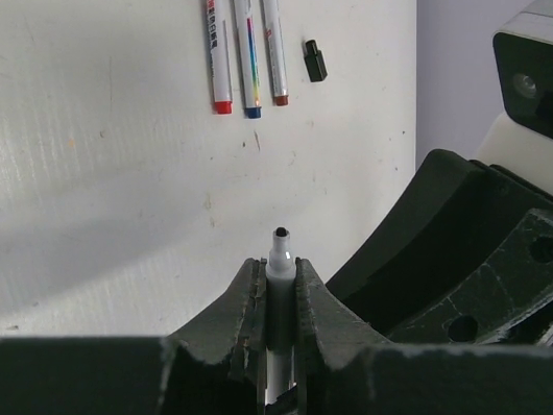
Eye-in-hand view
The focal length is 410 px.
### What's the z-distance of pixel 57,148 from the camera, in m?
Somewhere near 0.172 m.

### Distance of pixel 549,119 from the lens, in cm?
Depth: 14.2 cm.

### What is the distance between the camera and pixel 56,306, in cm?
About 17.5 cm.

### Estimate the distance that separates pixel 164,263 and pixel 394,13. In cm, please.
Around 49.9 cm, point to point.

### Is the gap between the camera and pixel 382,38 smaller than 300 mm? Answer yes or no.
no

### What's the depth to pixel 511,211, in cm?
13.9 cm.

